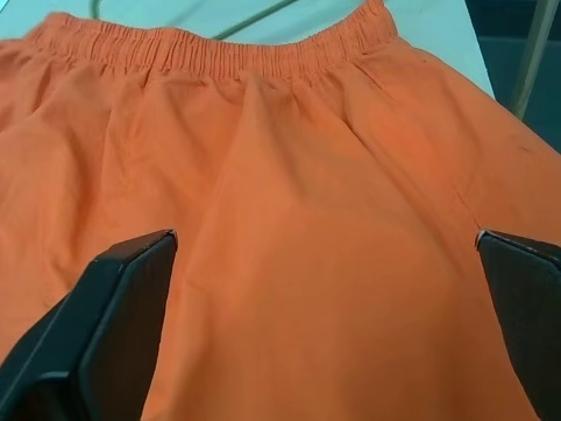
<question>Estimate how far from the lens pixel (463, 132) is.</question>
<answer>Approx. 203 millimetres</answer>
<question>Pixel (219, 388) to pixel (289, 251), how far?</question>
<answer>Approx. 53 millimetres</answer>
<question>how far pixel (463, 132) from pixel (489, 110)</question>
<answer>Approx. 17 millimetres</answer>
<question>Straight-line distance, pixel (49, 153) to pixel (204, 251)?</question>
<answer>Approx. 122 millimetres</answer>
<question>Tell me how far into the scene pixel (49, 153) sits, measured from the camera.</question>
<answer>Approx. 242 millimetres</answer>
<question>Pixel (489, 110): less than 300 millimetres from camera? Answer yes or no.</question>
<answer>Yes</answer>
<question>How far away does pixel (204, 251) sit from the point where this was shot?</question>
<answer>Approx. 177 millimetres</answer>
<question>camera to pixel (194, 383) distance pls</question>
<answer>Approx. 146 millimetres</answer>
